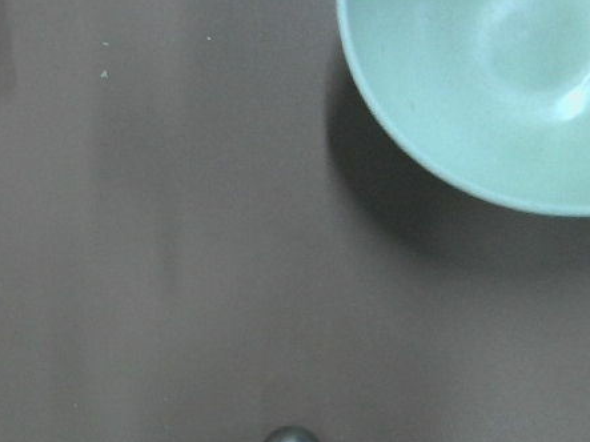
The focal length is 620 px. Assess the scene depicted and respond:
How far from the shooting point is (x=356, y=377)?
0.244 metres

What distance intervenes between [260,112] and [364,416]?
0.414 ft

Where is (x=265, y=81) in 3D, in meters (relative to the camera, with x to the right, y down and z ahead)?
(-0.012, -0.056, 0.246)

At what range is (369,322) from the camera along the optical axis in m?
0.243

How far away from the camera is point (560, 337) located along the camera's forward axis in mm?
236

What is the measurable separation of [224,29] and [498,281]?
14.5cm

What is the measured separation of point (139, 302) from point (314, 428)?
0.285ft

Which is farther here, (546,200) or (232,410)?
(232,410)

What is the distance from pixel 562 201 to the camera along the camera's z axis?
186 mm

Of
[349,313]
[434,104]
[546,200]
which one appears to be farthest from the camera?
[349,313]

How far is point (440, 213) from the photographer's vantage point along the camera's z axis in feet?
0.786

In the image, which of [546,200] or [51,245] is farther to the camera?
[51,245]

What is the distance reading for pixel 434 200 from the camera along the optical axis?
0.787ft

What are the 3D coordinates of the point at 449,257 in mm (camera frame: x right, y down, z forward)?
(58, 14, 240)

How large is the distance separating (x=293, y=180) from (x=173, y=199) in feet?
0.164

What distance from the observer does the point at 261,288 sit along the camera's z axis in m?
0.247

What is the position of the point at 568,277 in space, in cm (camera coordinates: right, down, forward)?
(10.0, 2.1, 23.5)

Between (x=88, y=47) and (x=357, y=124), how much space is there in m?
0.118

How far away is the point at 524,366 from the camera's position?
0.779ft

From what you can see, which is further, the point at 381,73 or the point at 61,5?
the point at 61,5

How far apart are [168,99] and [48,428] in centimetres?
14.9

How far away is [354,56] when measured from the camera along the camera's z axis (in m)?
0.185

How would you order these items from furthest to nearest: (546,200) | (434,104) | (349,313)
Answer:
(349,313)
(434,104)
(546,200)
